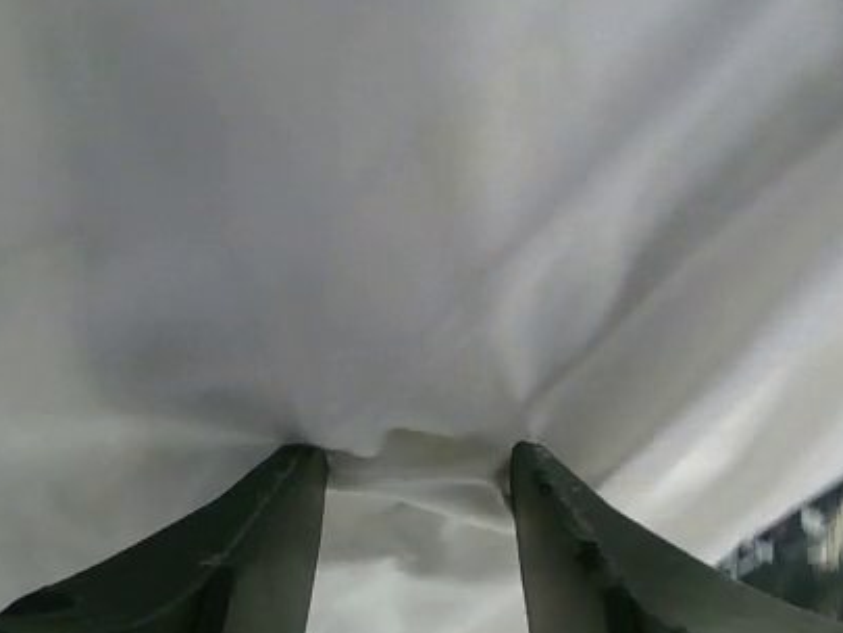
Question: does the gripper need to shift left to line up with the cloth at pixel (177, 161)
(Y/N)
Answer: Y.

